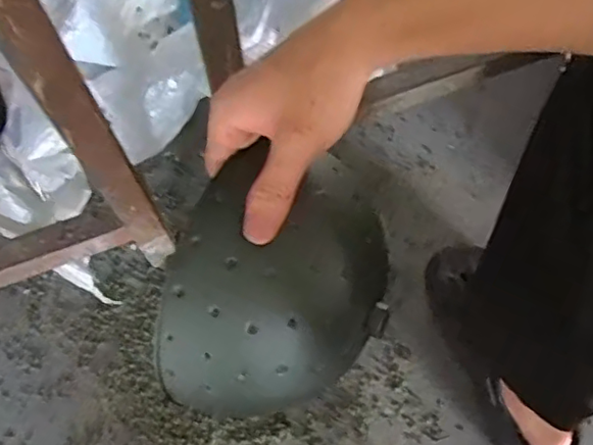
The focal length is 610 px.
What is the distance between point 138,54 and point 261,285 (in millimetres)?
431

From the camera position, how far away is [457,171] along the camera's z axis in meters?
0.89

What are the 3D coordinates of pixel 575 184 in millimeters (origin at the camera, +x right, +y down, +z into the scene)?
(196, -27, 431)

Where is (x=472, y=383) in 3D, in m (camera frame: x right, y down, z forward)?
(0.217, 0.198, 0.758)

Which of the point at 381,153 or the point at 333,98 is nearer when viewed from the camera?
the point at 333,98

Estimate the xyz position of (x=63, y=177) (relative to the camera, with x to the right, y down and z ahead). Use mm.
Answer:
(-291, -57, 768)

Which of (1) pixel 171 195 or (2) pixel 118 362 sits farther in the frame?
(1) pixel 171 195

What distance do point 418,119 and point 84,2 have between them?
1.659 feet

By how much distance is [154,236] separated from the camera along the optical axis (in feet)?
2.50

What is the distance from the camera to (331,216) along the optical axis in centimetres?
39.3

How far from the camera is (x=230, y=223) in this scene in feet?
1.17

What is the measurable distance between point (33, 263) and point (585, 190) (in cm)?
59.7

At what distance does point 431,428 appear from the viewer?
0.74m

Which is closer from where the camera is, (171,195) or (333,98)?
(333,98)

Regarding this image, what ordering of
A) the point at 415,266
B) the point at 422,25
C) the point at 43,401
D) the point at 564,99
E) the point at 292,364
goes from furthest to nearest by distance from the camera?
the point at 415,266, the point at 43,401, the point at 564,99, the point at 292,364, the point at 422,25

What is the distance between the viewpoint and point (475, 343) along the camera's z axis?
0.75 meters

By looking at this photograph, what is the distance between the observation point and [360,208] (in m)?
0.41

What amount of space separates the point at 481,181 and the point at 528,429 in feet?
1.16

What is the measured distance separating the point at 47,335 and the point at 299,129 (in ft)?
2.01

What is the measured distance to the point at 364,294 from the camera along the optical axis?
0.40 metres

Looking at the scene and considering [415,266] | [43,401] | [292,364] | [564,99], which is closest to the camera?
[292,364]

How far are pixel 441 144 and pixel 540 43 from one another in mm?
585

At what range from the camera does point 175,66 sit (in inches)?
26.97
